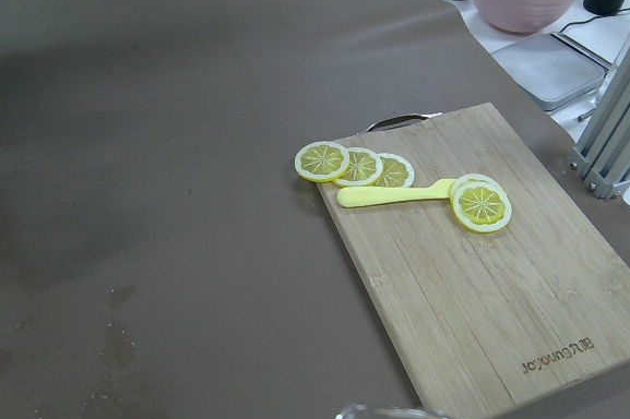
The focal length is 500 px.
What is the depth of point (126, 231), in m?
0.496
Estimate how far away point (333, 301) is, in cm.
46.1
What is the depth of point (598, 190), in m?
0.534
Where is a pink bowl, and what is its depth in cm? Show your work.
Location: (510, 13)
Edges: (480, 14), (561, 14)
Size in the image = 561 - 480 = 81 px
Real size ≈ 13.4 cm
Distance from the camera = focal length · real size / size in the image = 500 · 13.4 / 81 = 82.7 cm
